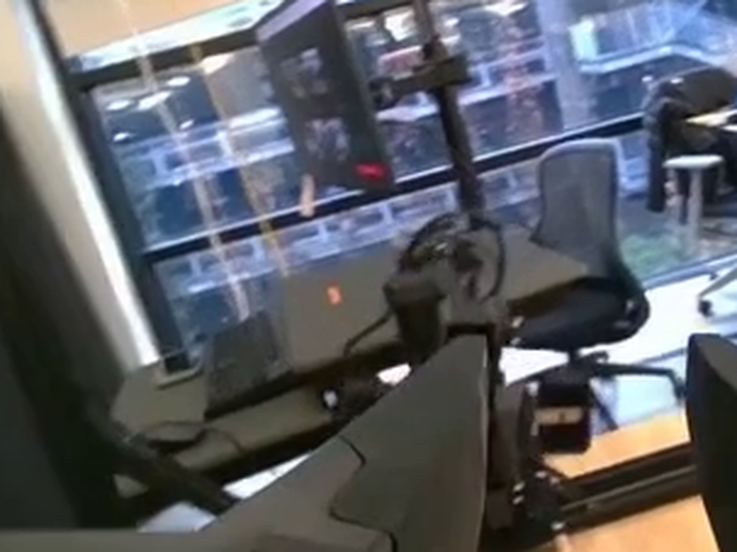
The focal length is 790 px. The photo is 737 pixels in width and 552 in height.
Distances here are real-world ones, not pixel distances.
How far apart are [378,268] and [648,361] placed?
1879 millimetres

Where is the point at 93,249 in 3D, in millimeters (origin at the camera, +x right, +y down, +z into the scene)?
(-1206, -129, 3870)

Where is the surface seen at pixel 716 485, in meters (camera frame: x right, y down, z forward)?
(0.041, 0.025, 0.089)

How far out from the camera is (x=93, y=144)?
3927 mm

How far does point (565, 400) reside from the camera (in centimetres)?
60.1

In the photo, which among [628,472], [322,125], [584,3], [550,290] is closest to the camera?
[628,472]

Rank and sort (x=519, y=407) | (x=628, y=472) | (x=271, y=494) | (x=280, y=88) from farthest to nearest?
1. (x=280, y=88)
2. (x=628, y=472)
3. (x=519, y=407)
4. (x=271, y=494)

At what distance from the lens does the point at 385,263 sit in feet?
5.095

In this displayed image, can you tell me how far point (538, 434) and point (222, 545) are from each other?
0.585m

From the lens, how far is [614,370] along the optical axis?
2.902 meters

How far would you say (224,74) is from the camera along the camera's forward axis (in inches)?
149.28

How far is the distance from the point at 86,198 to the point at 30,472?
49.54 inches

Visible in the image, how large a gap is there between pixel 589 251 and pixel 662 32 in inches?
52.27

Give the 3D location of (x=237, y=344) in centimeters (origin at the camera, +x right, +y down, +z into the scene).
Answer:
(-23.4, 12.5, 156.2)

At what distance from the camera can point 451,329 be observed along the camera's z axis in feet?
2.116

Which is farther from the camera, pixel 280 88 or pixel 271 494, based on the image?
pixel 280 88

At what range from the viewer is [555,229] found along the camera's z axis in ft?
10.047

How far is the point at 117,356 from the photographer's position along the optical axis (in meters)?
3.885

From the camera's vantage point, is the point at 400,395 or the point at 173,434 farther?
the point at 173,434

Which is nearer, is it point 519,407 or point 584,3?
point 519,407

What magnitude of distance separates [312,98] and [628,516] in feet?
2.881

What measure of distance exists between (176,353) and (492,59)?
8.111 ft

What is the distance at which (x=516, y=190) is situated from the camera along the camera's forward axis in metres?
3.778
